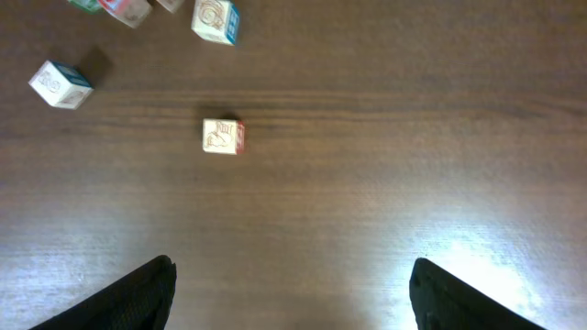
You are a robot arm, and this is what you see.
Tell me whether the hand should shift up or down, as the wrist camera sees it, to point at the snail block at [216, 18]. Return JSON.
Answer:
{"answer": "up"}
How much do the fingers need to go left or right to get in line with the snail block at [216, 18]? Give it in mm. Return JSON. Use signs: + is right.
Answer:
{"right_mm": -67}
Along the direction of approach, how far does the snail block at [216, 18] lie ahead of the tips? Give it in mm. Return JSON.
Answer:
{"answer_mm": 219}
